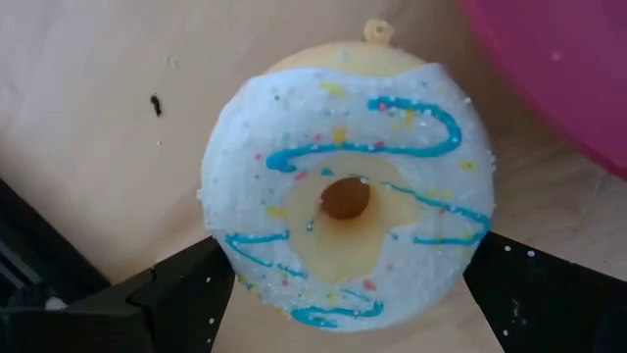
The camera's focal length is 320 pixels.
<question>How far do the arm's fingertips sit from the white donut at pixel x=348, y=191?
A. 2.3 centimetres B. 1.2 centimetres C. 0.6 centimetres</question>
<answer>A.</answer>
